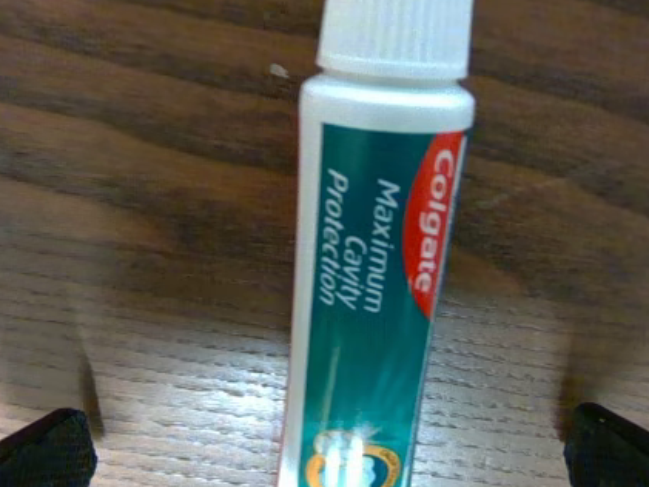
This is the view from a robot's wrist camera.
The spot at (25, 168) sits 8.0 centimetres from the camera.
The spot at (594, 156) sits 7.9 centimetres from the camera.
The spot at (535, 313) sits 8.9 centimetres from the camera.
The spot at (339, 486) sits 7.8 centimetres from the camera.
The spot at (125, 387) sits 9.5 centimetres from the camera.
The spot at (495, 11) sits 7.2 centimetres from the camera.
